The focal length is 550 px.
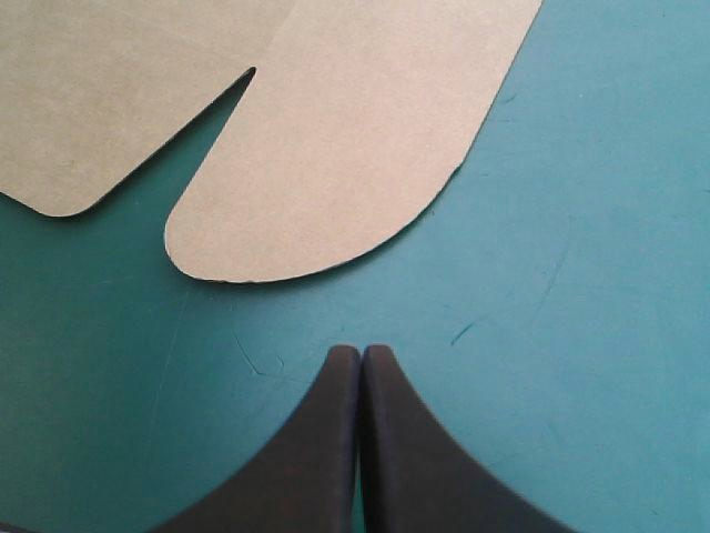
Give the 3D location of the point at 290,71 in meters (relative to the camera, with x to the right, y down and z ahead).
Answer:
(-0.027, -0.072, 0.233)

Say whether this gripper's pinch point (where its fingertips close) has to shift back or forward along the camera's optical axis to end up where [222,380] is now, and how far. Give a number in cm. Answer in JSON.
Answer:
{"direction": "forward", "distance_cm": 6.9}

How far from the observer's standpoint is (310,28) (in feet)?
0.789

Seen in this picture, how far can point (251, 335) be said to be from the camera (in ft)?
0.648

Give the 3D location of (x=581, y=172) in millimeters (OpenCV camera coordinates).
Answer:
(92, -27, 222)

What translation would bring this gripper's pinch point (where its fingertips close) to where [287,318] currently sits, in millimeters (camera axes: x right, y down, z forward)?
(-25, -4, 78)

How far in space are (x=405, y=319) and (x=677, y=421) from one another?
0.324 feet

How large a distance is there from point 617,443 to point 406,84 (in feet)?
0.516

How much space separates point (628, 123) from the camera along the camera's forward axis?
0.752ft

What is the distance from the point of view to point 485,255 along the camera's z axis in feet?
0.692

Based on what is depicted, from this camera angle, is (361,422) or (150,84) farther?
(150,84)

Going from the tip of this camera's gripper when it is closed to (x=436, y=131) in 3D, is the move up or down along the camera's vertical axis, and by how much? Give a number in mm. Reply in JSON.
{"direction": "up", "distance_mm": 77}

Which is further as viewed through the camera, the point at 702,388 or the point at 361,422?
the point at 702,388

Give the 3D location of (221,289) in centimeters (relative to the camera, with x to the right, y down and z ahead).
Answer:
(-4.9, 1.8, 20.3)

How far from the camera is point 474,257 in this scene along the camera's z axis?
21.1 centimetres

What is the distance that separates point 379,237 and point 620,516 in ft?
0.400

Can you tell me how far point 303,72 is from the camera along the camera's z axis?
233mm

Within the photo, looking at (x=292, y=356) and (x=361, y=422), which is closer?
(x=361, y=422)

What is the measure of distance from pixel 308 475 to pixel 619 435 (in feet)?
0.512

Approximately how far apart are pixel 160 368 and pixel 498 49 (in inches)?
7.42

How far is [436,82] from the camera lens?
0.234 metres

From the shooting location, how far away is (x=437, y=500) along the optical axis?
66mm

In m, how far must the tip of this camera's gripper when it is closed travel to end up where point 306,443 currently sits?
0.043

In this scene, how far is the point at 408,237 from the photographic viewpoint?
213 mm

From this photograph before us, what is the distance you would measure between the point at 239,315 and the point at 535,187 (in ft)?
0.414
